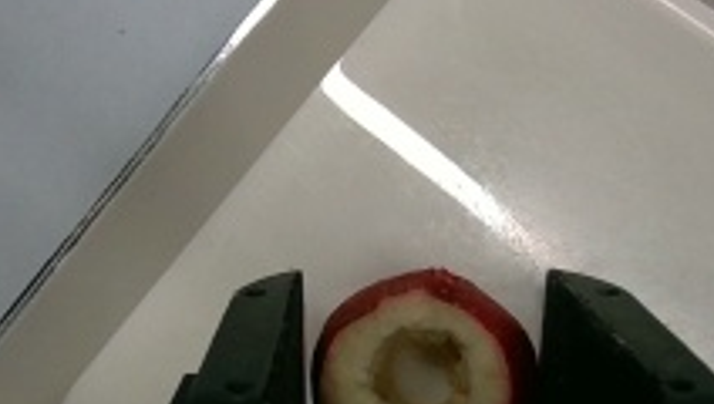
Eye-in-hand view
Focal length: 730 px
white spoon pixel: Not in frame.
